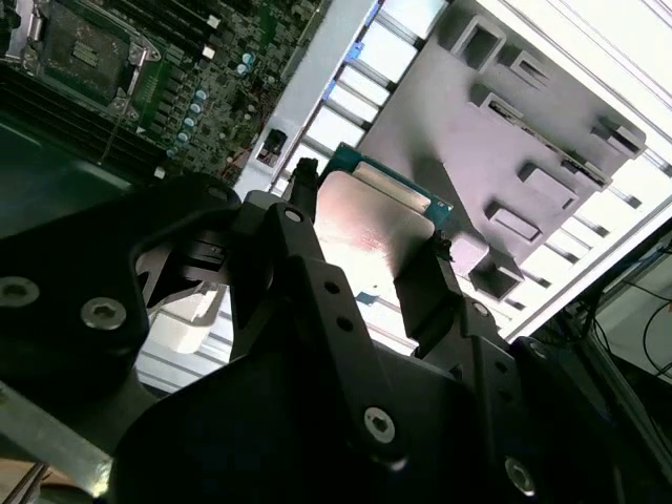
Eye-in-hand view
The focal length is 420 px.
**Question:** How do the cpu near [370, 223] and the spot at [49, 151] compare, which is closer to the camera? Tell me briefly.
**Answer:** Going with the cpu near [370, 223].

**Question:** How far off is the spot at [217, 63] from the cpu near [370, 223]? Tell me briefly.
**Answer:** approx 10.1in

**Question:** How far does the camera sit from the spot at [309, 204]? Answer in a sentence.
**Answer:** That's 4.9in.

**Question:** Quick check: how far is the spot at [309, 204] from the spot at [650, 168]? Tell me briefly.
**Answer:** Somewhere around 16.3in.

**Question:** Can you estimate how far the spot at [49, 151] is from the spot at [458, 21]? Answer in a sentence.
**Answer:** My estimate is 14.1in.

